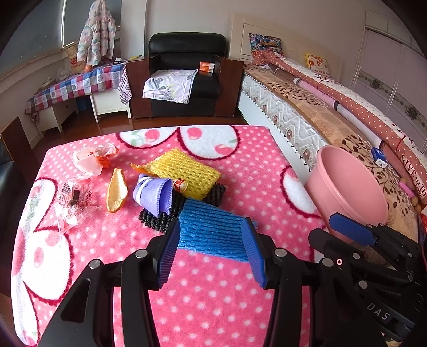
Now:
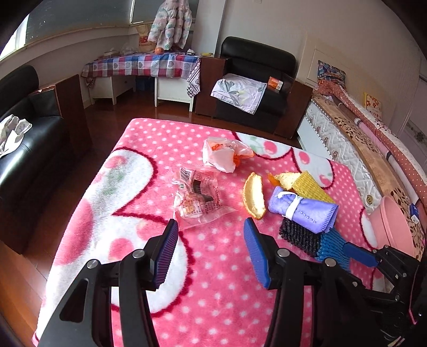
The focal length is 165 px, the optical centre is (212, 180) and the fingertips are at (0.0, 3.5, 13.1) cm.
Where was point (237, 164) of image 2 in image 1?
[105, 165]
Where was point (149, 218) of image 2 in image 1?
[50, 228]
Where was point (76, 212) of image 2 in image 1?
[16, 236]
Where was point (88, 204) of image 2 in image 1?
[21, 228]
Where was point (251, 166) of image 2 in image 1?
[128, 160]
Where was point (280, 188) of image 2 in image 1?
[143, 175]
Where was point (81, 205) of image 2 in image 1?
[18, 230]
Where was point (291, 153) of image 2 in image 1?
[177, 133]
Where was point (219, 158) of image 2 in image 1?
[86, 166]
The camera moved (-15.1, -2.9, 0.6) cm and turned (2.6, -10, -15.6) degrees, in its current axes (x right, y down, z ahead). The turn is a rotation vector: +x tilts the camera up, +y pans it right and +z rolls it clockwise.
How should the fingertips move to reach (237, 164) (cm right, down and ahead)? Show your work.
In image 1: (105, 165)
Lens distortion: too large to triangulate
Depth ≈ 23.8 cm
Right of the camera = (x - centre x) × depth / focal length = (237 - 212) × 23.8 / 165 = 3.6 cm
Down from the camera = (y - centre y) × depth / focal length = (164 - 180) × 23.8 / 165 = -2.3 cm
Offset = (right, down, depth) - fingertips = (3.6, -2.3, 23.8) - (0.0, 3.5, 13.1) = (3.6, -5.8, 10.7) cm
If I closed now, would that point be between the fingertips? no
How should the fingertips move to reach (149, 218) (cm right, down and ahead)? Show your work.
In image 1: (50, 228)
Lens distortion: too large to triangulate
Depth ≈ 18.0 cm
Right of the camera ≈ -7.4 cm
Down from the camera ≈ 4.4 cm
Offset = (right, down, depth) - fingertips = (-7.4, 4.4, 18.0) - (0.0, 3.5, 13.1) = (-7.4, 0.9, 4.9) cm
If I closed now, would that point be between the fingertips? no
